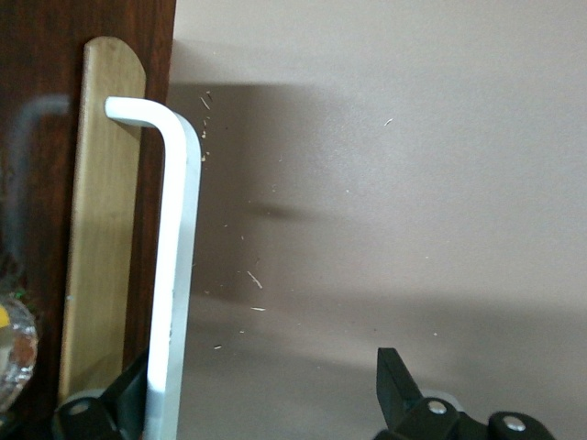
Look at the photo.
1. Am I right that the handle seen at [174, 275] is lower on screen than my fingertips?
No
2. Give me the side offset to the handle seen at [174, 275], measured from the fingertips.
Left 0.029 meters
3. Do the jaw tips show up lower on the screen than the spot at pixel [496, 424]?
No
